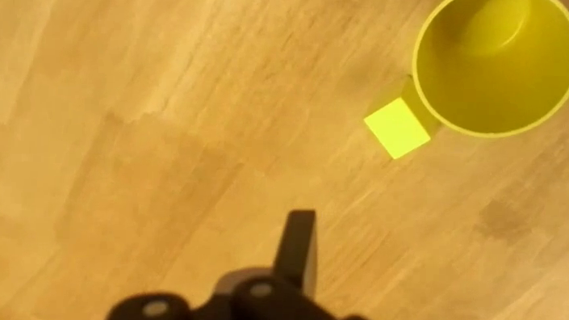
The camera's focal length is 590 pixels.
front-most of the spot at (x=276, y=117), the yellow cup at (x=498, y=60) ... the yellow cup at (x=498, y=60)
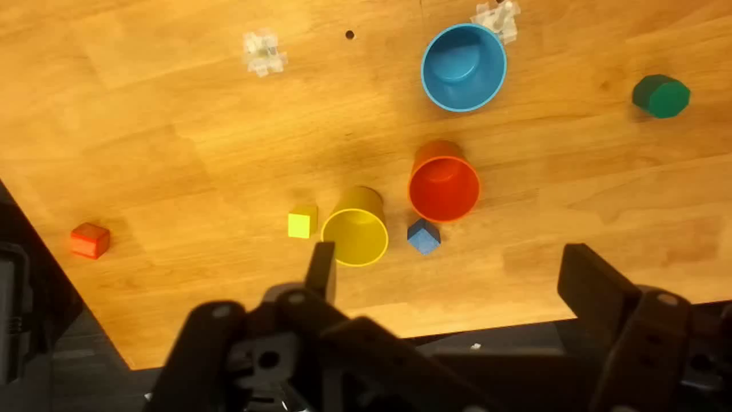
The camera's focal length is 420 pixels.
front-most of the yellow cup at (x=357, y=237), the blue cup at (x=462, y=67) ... the blue cup
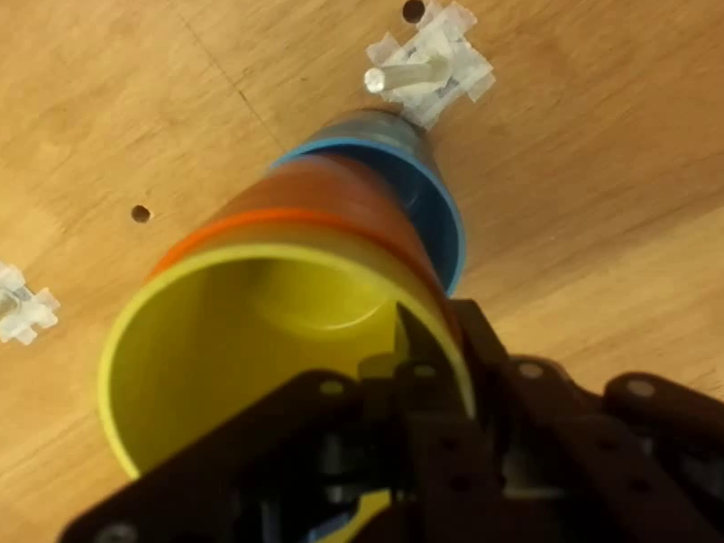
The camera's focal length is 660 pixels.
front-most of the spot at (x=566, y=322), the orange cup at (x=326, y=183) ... the orange cup at (x=326, y=183)
